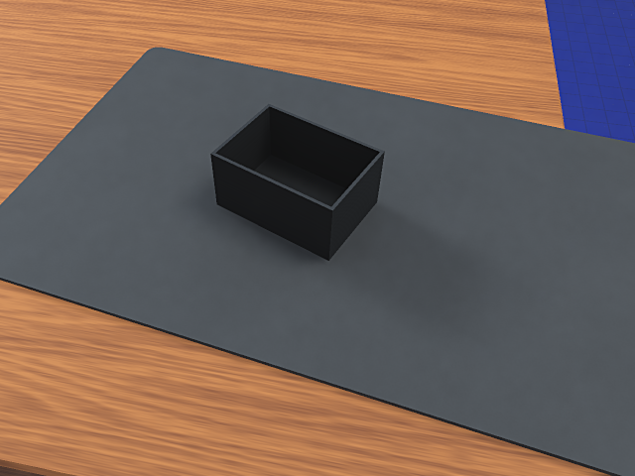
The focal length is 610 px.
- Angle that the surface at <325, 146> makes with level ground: 90°
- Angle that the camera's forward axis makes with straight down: 42°
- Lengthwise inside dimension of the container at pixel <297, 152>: 7 centimetres
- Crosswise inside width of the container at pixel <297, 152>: 5 centimetres
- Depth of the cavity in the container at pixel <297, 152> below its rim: 4 centimetres
